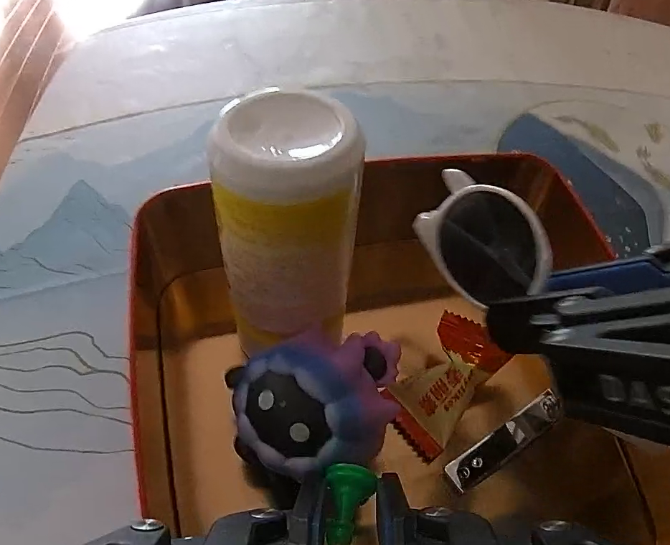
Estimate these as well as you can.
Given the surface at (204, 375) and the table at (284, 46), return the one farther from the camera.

the table at (284, 46)

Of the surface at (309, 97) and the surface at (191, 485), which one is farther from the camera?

the surface at (191, 485)

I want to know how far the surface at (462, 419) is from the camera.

8.4 in

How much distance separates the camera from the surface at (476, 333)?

8.3 in

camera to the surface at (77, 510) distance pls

7.3 in

